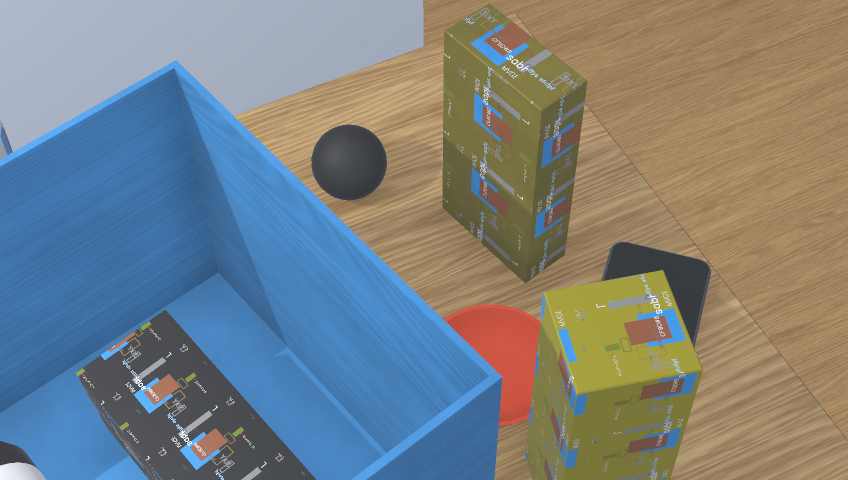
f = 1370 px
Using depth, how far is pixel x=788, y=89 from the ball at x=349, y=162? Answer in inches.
54.2 inches
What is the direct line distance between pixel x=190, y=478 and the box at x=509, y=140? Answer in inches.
11.9 inches
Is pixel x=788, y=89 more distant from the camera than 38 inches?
yes
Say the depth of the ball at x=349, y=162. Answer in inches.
40.2 inches
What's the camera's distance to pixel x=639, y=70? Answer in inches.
88.5 inches
